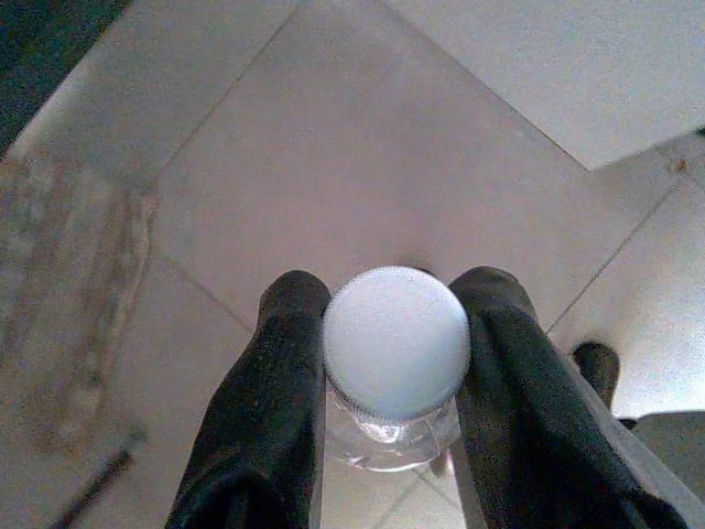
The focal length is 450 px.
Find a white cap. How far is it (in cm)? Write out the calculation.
Pixel: (394, 324)
Endpoints: (396, 267), (396, 420)
Span in the image = 420 − 267 = 153 px
Real span ≈ 2.7 cm
Depth = focal length × real span ÷ span in the image = 450 × 2.7 ÷ 153 = 7.9 cm
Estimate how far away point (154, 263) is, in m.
0.687
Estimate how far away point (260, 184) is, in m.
0.679
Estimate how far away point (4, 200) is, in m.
0.691
